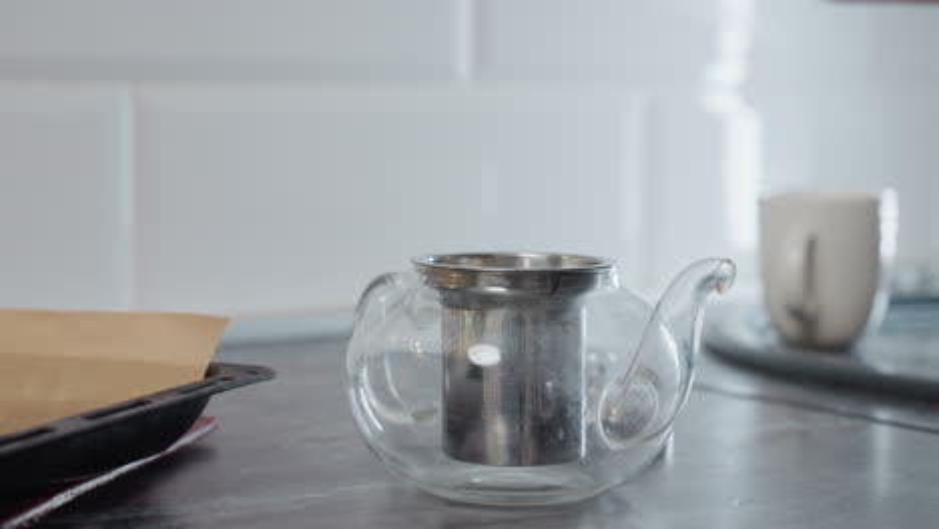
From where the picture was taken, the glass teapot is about 70.1 cm away.
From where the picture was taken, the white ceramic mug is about 100.8 cm away.
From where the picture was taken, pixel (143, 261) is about 102.9 cm away.
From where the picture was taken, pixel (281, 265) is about 107.7 cm away.
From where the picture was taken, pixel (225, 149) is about 104.6 cm away.
